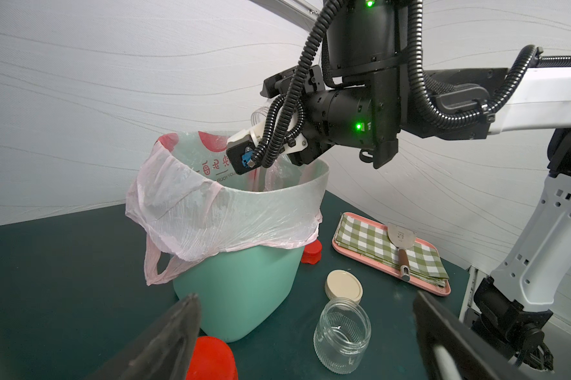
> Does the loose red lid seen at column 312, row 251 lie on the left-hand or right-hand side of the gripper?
Right.
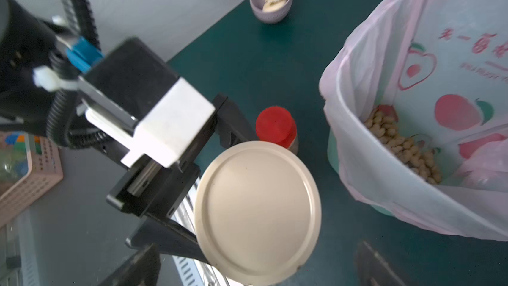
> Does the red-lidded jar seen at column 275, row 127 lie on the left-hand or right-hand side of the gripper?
Right.
